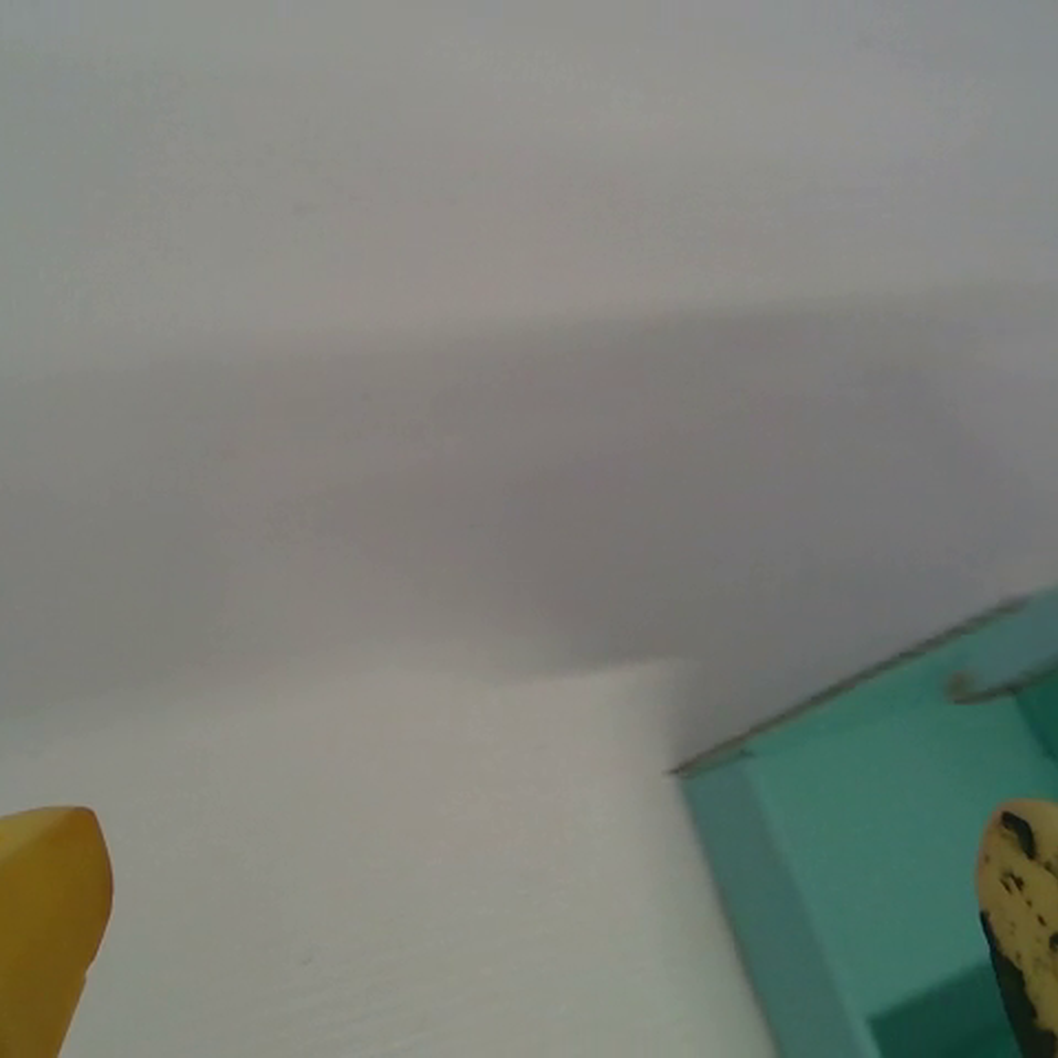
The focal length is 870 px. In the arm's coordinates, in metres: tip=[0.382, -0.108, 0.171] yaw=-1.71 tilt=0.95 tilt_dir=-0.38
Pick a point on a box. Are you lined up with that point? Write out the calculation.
Box: at (843, 814)
Spot straight below the gripper: (360, 905)
Offset right in the picture ≈ 0.153 m
Offset up in the picture ≈ 0.030 m
Picture right, in the arm's axes = (cos(yaw), sin(yaw)) = (cos(-1.71), sin(-1.71)) = (-0.139, -0.990)
Picture up, in the arm's axes = (-sin(yaw), cos(yaw)) = (0.990, -0.139)
Move = offset right · picture right + offset up · picture up = 0.153 · (-0.139, -0.990) + 0.030 · (0.990, -0.139) = (0.008, -0.156) m
New position = tip + move = (0.382, -0.108) + (0.008, -0.156) = (0.390, -0.264) m
Length of the move = √(0.008² + (-0.156)²) = 0.156 m
Lined up (within 0.02 m)? 0.156 ≥ 0.02, so no
